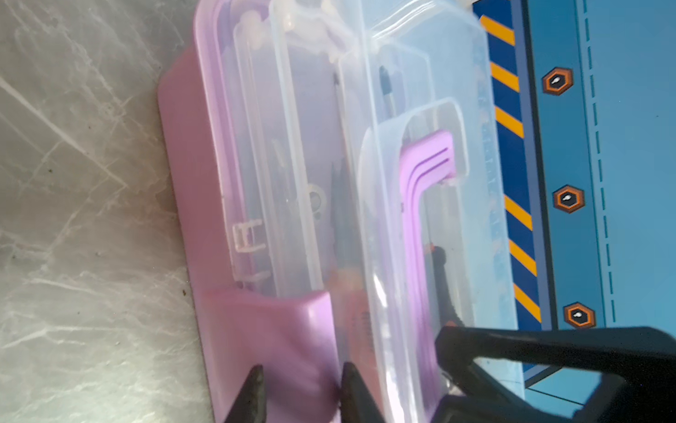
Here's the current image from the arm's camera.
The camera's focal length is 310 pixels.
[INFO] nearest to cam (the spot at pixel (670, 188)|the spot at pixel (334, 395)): The spot at pixel (334, 395)
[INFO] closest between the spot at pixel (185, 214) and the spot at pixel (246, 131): The spot at pixel (246, 131)
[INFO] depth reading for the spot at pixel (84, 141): 134 mm
